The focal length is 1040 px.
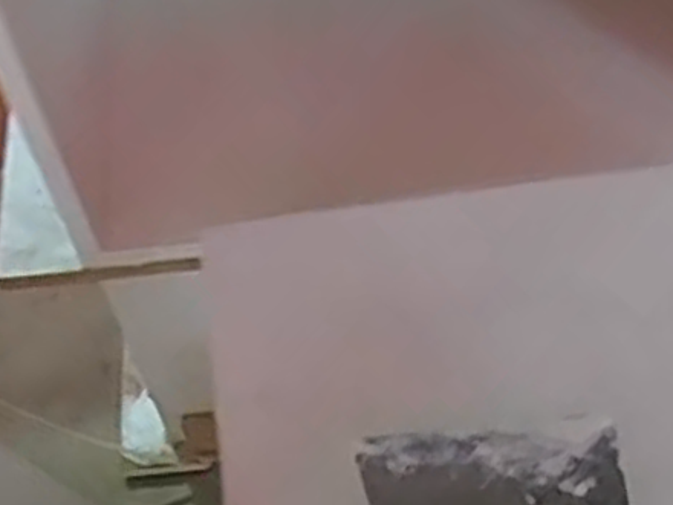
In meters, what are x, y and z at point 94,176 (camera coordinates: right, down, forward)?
(-0.239, -0.074, 1.031)

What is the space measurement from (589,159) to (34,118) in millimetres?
518

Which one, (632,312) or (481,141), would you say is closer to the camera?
(632,312)

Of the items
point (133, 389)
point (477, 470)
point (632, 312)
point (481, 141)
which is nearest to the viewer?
point (477, 470)

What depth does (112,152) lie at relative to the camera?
3.366ft

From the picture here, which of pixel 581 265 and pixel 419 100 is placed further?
pixel 419 100

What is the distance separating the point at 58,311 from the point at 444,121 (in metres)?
0.66

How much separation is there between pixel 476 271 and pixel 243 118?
0.47m

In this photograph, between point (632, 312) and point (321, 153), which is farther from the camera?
point (321, 153)

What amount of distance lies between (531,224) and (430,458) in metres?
0.19

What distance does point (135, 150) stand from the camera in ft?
3.38

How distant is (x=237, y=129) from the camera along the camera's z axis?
3.396 ft

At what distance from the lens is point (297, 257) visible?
2.062 ft

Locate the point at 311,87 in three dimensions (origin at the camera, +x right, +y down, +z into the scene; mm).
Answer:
(-24, -160, 1017)

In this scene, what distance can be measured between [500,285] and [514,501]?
165 millimetres

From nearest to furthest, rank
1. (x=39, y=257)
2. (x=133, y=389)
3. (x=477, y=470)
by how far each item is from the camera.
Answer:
(x=477, y=470) < (x=39, y=257) < (x=133, y=389)

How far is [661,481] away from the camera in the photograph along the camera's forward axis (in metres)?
0.54

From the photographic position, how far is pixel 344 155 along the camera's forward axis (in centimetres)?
106.0

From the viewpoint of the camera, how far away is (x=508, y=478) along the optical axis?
1.594 feet

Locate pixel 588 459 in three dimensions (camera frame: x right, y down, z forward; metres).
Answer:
(0.121, 0.099, 0.493)

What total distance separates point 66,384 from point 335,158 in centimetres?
53.4

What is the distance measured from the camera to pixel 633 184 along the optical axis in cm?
61.7

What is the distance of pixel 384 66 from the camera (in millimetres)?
1014
